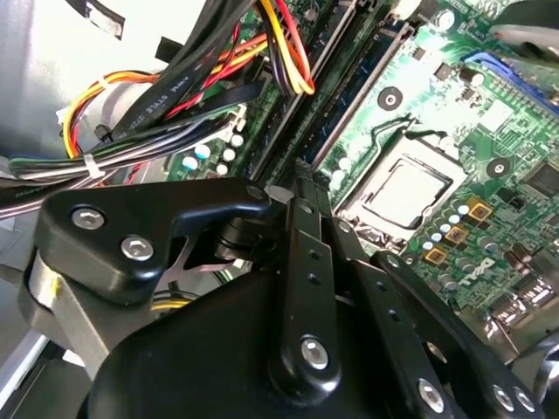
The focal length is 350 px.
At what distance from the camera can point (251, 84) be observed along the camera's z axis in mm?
127

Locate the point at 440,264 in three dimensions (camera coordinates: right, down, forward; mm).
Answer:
(104, 36, 221)

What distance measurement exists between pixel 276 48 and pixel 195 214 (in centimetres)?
5.1

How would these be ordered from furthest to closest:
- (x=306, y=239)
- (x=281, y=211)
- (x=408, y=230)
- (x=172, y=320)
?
(x=408, y=230), (x=281, y=211), (x=306, y=239), (x=172, y=320)

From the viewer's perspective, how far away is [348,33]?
0.15 metres

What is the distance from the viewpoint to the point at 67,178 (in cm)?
11.3

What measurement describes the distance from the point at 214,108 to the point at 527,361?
20.9 centimetres

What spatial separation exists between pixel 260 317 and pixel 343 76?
12.2cm

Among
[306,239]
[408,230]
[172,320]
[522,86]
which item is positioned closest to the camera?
[172,320]

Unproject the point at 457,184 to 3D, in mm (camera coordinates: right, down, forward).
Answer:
(97, -12, 186)

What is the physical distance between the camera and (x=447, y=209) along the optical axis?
0.20 m

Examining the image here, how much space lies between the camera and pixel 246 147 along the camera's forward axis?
0.17 metres

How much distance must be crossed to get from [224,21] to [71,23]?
0.12 meters

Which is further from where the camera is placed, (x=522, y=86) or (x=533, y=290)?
(x=533, y=290)

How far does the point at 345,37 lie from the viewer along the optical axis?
5.81 inches

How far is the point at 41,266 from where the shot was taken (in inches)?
2.79

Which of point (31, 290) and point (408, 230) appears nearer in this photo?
point (31, 290)

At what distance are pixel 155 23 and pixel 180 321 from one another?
0.10 m

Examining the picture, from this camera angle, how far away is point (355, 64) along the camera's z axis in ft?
0.50

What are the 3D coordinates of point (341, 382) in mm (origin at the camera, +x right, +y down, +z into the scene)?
(13, 34, 68)

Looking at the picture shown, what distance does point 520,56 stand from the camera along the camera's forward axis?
133mm

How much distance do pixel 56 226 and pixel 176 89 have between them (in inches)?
2.27

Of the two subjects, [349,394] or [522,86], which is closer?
[349,394]
